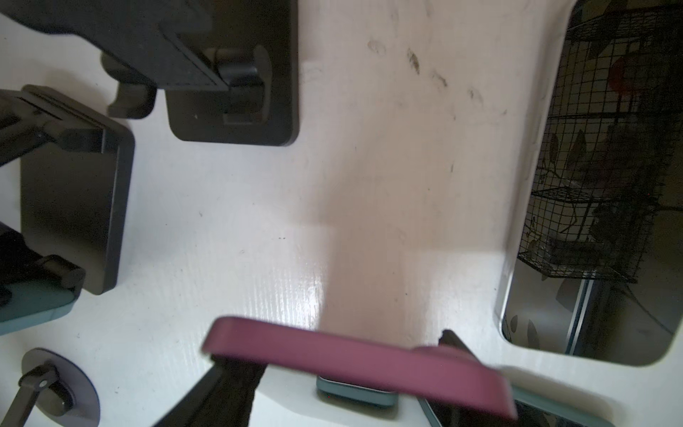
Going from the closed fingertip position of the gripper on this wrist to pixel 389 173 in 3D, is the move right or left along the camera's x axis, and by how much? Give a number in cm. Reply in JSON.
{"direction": "right", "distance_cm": 2.1}

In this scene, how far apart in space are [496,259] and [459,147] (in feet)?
0.18

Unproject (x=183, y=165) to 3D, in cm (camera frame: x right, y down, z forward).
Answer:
(-9.8, -2.3, 14.0)

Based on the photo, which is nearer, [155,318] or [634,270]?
[634,270]

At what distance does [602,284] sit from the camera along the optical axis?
106mm

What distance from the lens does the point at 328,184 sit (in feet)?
0.41

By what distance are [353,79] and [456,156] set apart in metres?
0.06

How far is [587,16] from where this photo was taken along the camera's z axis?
0.09 metres

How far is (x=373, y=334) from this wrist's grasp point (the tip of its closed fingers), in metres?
0.05

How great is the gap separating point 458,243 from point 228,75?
122 mm

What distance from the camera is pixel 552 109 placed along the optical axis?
9.5 centimetres

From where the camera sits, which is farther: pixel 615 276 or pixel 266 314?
pixel 266 314

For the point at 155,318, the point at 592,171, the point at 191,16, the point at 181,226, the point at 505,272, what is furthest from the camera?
the point at 155,318

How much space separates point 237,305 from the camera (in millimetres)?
155

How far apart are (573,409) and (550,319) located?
0.175 feet

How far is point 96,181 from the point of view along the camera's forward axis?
146mm

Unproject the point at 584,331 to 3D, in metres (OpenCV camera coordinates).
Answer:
(0.110, 0.055, 0.112)

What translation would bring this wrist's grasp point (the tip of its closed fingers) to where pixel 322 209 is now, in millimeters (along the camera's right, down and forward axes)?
(-14, -49, 36)

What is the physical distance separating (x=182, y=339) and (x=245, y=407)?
0.410 ft

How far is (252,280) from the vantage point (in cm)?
14.9

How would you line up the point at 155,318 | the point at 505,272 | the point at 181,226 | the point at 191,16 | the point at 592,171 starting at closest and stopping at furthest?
the point at 191,16 < the point at 592,171 < the point at 505,272 < the point at 181,226 < the point at 155,318

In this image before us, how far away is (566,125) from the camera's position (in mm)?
95

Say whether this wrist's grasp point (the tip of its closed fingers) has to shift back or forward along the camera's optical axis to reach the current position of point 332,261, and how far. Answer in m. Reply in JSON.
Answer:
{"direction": "forward", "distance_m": 0.041}

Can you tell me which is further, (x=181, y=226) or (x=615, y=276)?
(x=181, y=226)

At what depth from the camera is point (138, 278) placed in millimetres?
166

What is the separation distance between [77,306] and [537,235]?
31.0 cm

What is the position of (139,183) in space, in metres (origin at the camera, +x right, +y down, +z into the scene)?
(-0.131, -0.013, 0.149)
